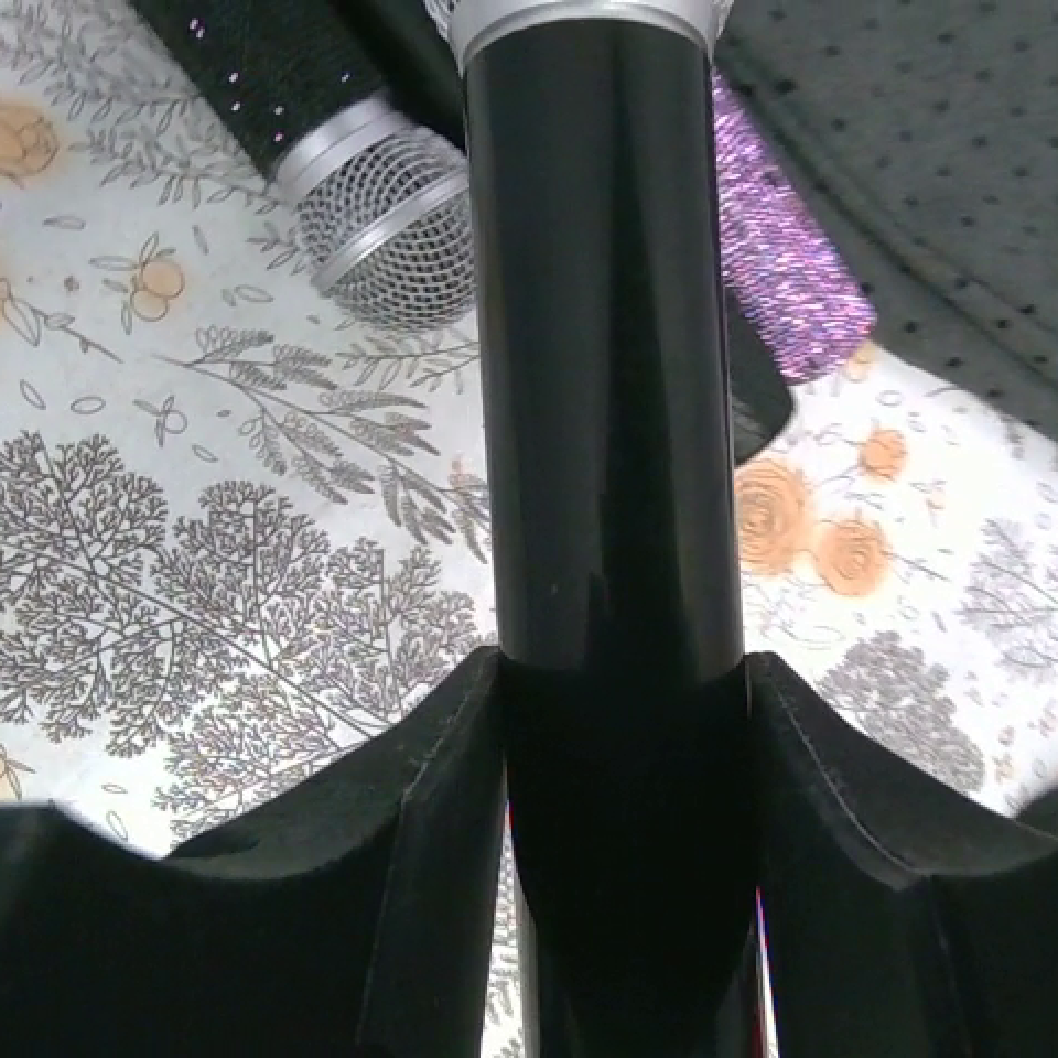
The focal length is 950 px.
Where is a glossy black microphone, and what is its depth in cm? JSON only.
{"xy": [585, 67], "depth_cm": 12.0}
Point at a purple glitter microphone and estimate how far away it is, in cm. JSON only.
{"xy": [785, 274], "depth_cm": 27.5}
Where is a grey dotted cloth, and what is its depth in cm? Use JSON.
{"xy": [1052, 153], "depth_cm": 35.3}
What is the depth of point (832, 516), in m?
0.334
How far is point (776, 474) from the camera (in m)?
0.323
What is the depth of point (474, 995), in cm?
10.2
